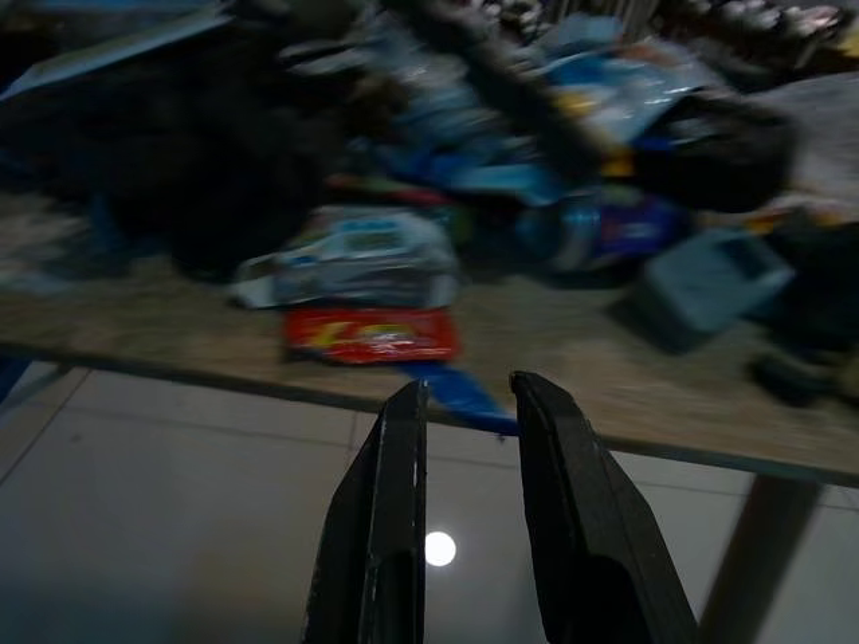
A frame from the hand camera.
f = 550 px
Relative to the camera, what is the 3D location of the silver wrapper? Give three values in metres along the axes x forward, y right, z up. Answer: 0.252, -0.035, 0.028
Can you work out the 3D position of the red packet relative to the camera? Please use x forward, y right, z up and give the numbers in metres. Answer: 0.235, -0.024, -0.009
